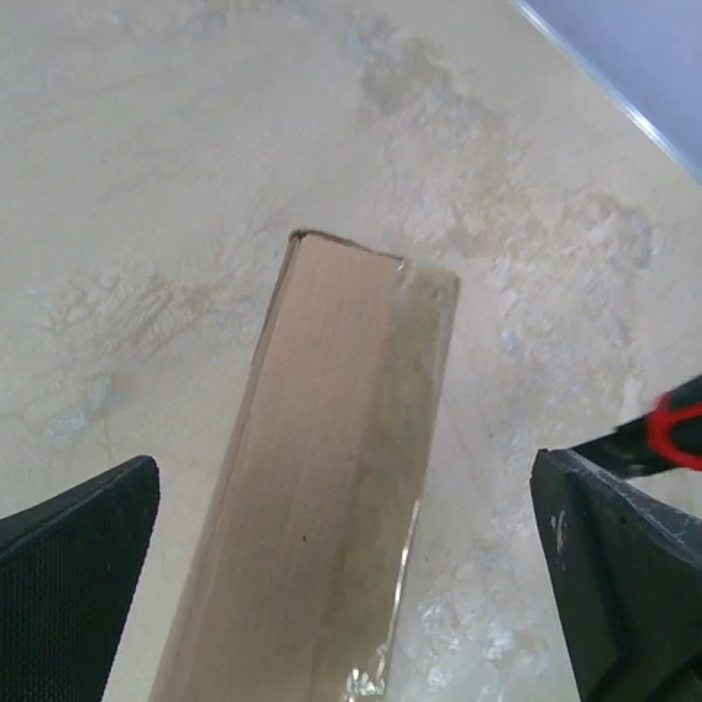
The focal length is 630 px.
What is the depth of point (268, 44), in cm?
46.1
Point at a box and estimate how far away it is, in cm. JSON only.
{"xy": [290, 600], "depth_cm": 18.5}
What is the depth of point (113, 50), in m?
0.425
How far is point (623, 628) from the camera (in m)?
0.098
